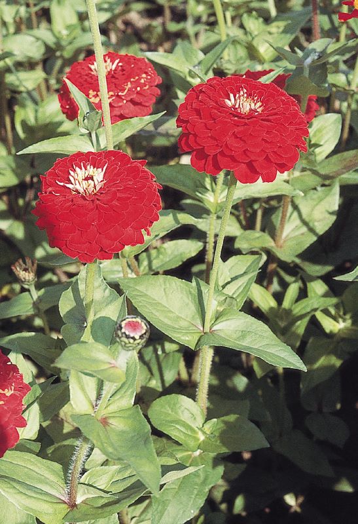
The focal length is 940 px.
(1) Relative to the camera, is point (325, 352) farther off than the green stem at (210, 300)? Answer yes or no.
Solution: yes
(2) depth from camera for the green leaf at (250, 339)
Use a full sentence.
Solution: The distance from the camera to the green leaf at (250, 339) is 61.9cm.
(3) From this vantage point, how far off is point (133, 411)? Use a full sentence.
Solution: Measured from the camera, point (133, 411) is 54.8cm away.
(4) Which of the white and yellow center florets at (86, 179) or point (242, 363) is the shorter distance from the camera? Use a full sentence.
Solution: In the depth comparison of the white and yellow center florets at (86, 179) and point (242, 363), the closer one is the white and yellow center florets at (86, 179).
(5) need distance point (325, 352) to the green leaf at (250, 339)
Use a full sentence.
Solution: The distance of point (325, 352) from the green leaf at (250, 339) is about 15.7cm.
(6) is point (167, 171) further away than 55cm from cam
Answer yes or no.
Solution: yes
